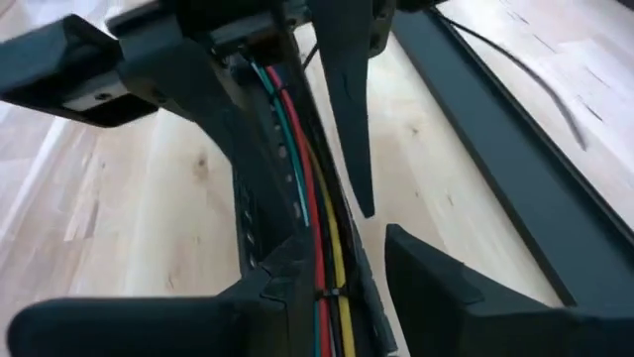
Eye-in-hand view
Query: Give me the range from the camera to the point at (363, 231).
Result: Approximately 0.187 metres.
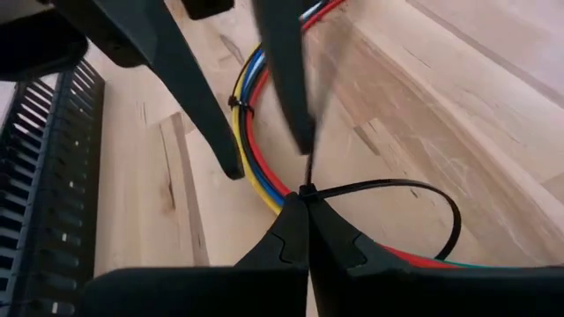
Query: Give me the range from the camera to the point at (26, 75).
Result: Approximately 0.122 metres.
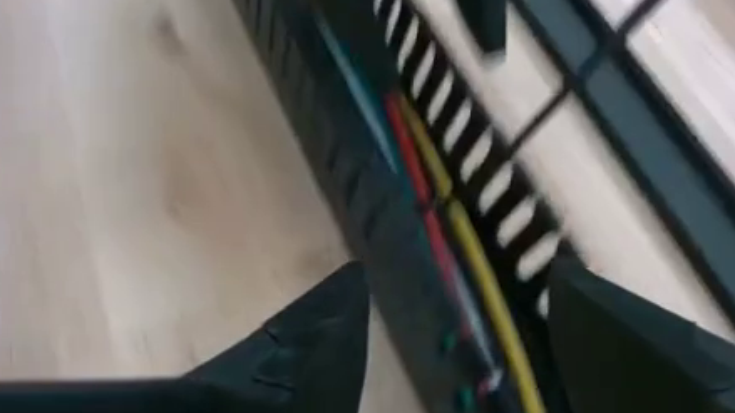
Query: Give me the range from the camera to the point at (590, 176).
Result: Approximately 0.245 metres.
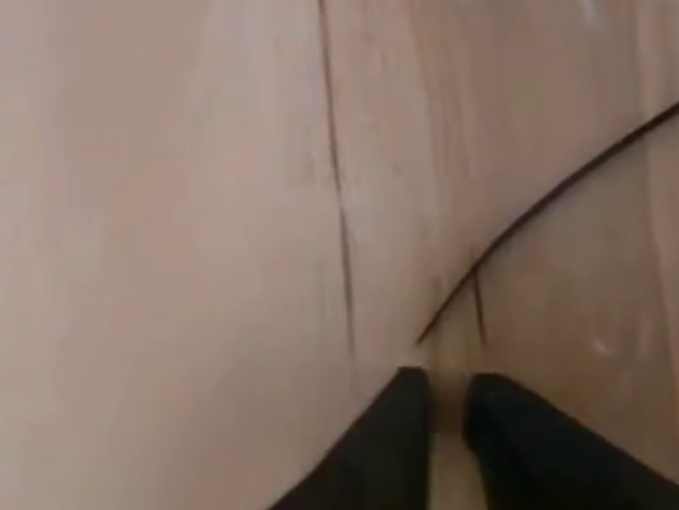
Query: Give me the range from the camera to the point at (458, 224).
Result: Approximately 0.097 metres.
